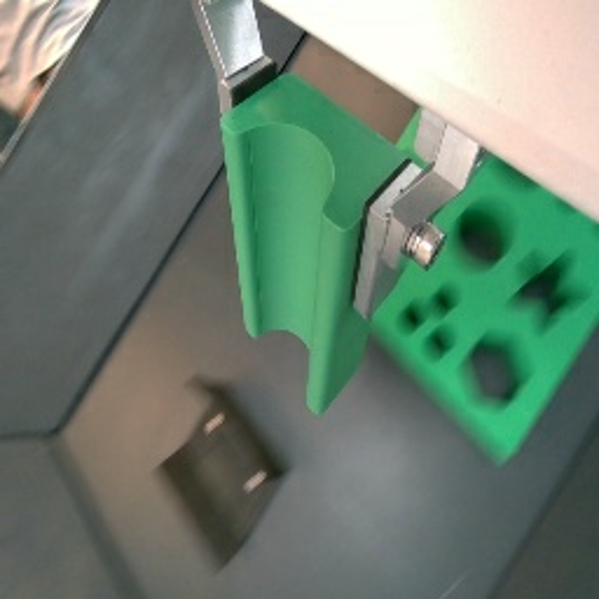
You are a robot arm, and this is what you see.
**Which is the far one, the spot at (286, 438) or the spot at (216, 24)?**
the spot at (286, 438)

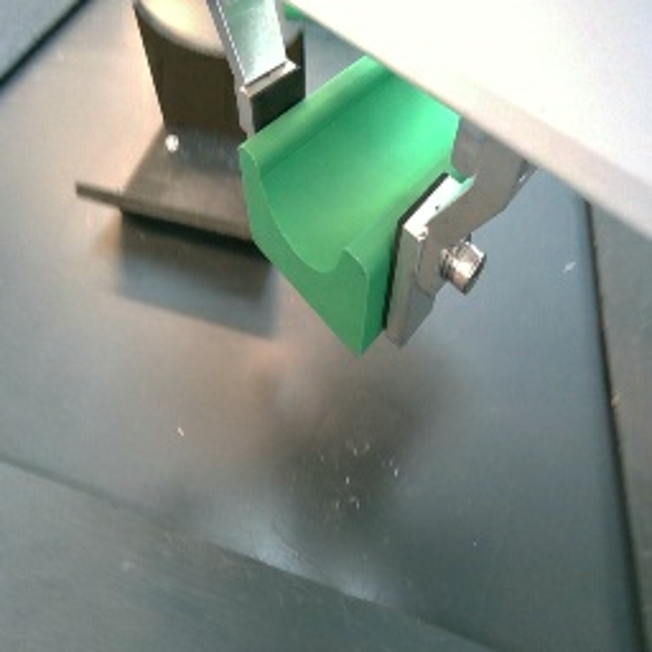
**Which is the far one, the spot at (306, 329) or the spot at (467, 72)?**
the spot at (306, 329)

